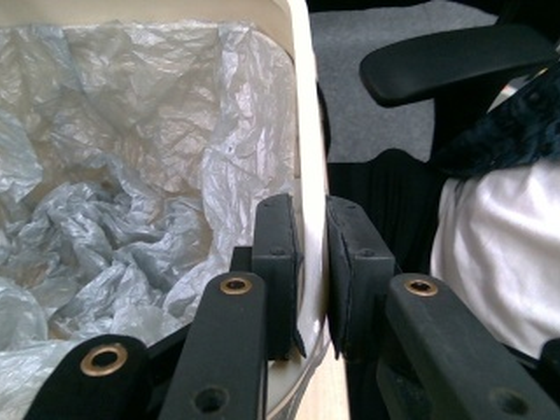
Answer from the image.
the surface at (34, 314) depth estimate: 15.9 cm
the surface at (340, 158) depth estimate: 120.1 cm
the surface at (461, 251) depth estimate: 42.4 cm
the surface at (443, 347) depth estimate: 5.7 cm
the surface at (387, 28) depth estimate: 147.0 cm
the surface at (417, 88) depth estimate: 45.8 cm
